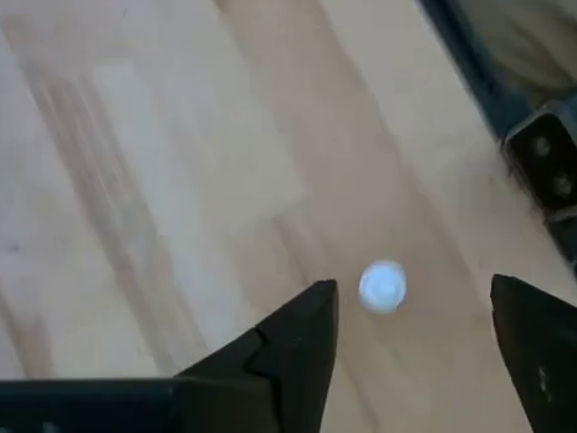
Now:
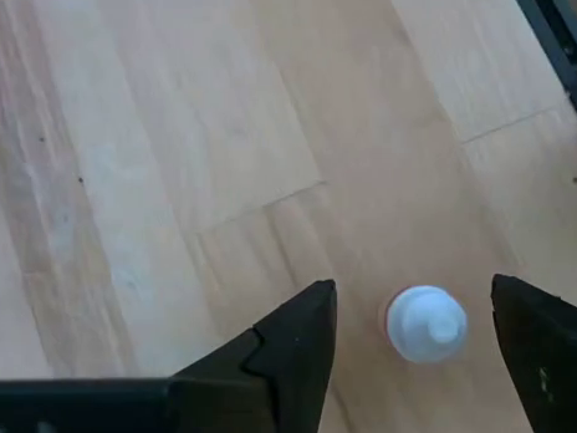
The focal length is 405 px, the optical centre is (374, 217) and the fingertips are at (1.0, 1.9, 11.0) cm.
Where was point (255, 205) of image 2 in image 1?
[265, 215]
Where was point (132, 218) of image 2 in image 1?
[183, 230]
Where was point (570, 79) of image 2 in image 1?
[487, 105]
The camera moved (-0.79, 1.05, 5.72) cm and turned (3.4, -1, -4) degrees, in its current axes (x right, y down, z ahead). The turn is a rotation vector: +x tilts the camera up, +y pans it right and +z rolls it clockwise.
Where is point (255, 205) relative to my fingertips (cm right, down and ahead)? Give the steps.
Match in image 1: (265, 215)
Lens distortion: small
With the camera's turn undone = (265, 215) rotated by (-3.4, 1, 4) degrees = (272, 232)
Shift in y = 232 − 205 = 27 px
Pixels from centre = 232 − 217 = 15 px
Depth = (focal length × move down − pixels from centre × move ahead) / shift = (405 × 1.05 − 15 × 5.72) / 27 = (425.25 − 85.8) / 27 = 339.45 / 27 = 12.6 cm
Right of the camera = (x − centre x) × depth / focal length = (255 − 374) × 12.6 / 405 = -3.7 cm
Down from the camera = (y − centre y) × depth / focal length = (205 − 217) × 12.6 / 405 = -0.4 cm
From the fingertips = (right, down, depth) − fingertips = (-3.7, -0.4, 12.6) − (1.0, 1.9, 11.0) = (-4.7, -2.3, 1.6) cm
Between the fingers? no
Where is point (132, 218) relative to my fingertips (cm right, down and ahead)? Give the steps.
Match in image 1: (183, 230)
Lens distortion: small
With the camera's turn undone = (183, 230) rotated by (-3.4, 1, 4) degrees = (190, 241)
Shift in x = 190 − 132 = 58 px
Pixels from centre = 190 − 374 = -184 px
Depth = (focal length × move right − pixels from centre × move ahead) / shift = (405 × (-0.79) − (-184) × 5.72) / 58 = (-319.95 − (-1052.48)) / 58 = 732.53 / 58 = 12.6 cm
Right of the camera = (x − centre x) × depth / focal length = (132 − 374) × 12.6 / 405 = -7.5 cm
Down from the camera = (y − centre y) × depth / focal length = (218 − 217) × 12.6 / 405 = 0.0 cm
From the fingertips = (right, down, depth) − fingertips = (-7.5, 0.0, 12.6) − (1.0, 1.9, 11.0) = (-8.5, -1.9, 1.6) cm
Between the fingers? no
